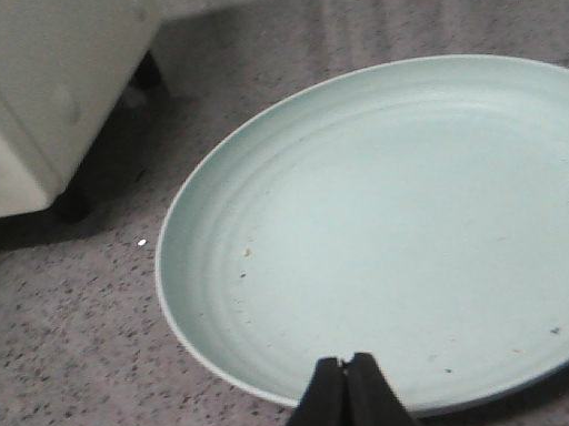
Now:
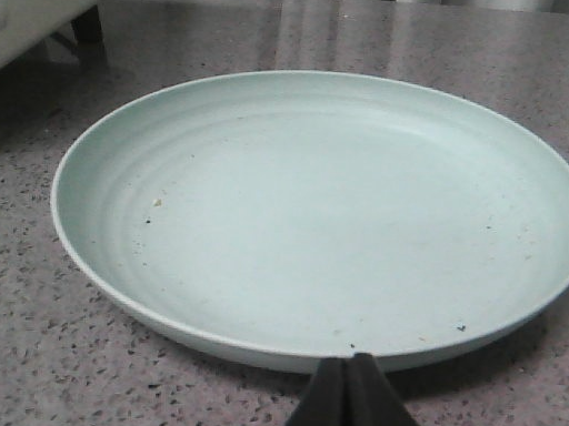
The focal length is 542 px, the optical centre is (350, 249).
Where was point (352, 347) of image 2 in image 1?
[449, 373]
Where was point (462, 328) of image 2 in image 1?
[556, 331]
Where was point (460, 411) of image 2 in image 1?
[565, 420]
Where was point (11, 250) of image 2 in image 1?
[138, 331]
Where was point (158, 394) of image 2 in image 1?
out of view
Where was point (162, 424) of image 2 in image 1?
out of view
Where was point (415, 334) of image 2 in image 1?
[508, 345]
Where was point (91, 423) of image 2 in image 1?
out of view
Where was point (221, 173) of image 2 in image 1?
[296, 204]
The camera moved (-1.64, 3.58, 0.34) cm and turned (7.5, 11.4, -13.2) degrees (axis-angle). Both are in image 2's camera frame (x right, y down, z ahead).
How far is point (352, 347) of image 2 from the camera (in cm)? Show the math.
Same point in image 1: (449, 373)
Lens distortion: small
Without the rotation = (449, 373) rotated by (-7.5, -11.4, 13.2) degrees = (303, 456)
Disparity in y = 456 - 347 = 109 px
Pixels from centre = 456 - 249 = 207 px
Depth = (focal length × move down - pixels from centre × move ahead) / disparity = (542 × 3.58 - 207 × 0.34) / 109 = (1940.36 - 70.38) / 109 = 1869.98 / 109 = 17.2 cm
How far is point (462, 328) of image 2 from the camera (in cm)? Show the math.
Same point in image 1: (556, 331)
Lens distortion: small
Without the rotation = (556, 331) rotated by (-7.5, -11.4, 13.2) degrees = (414, 432)
Disparity in y = 432 - 328 = 104 px
Pixels from centre = 432 - 249 = 183 px
Depth = (focal length × move down - pixels from centre × move ahead) / disparity = (542 × 3.58 - 183 × 0.34) / 104 = (1940.36 - 62.22) / 104 = 1878.14 / 104 = 18.1 cm
